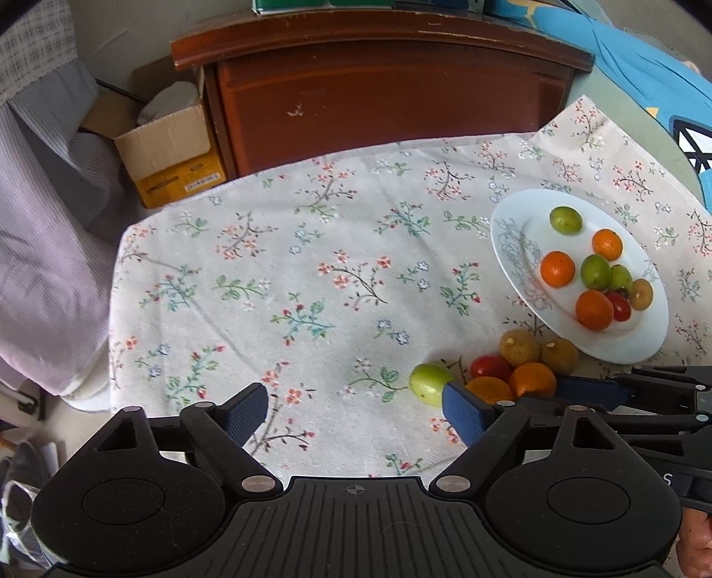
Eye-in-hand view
how much behind the surface at column 240, row 224 is the surface at column 589, row 172
Around 68 mm, I think.
how much behind the surface at column 361, row 383 is the surface at column 479, row 109
Around 124 mm, I think.
how much behind the surface at column 540, row 349 is the surface at column 362, row 261
Around 61 mm, I think.
distance camera the surface at column 267, row 269
Roughly 253 mm from the viewpoint.
The surface at column 540, row 349 is how far from the surface at column 240, row 224?
It comes to 263 mm.
